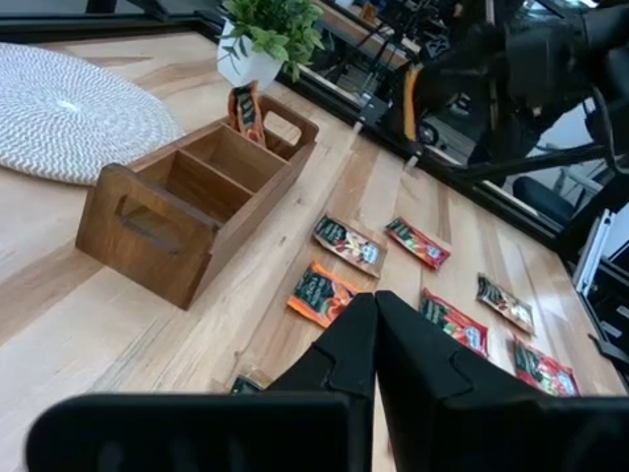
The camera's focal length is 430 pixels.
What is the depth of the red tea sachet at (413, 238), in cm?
50.4
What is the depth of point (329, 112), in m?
0.74
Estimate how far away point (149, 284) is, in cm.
26.2
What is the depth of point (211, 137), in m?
0.36
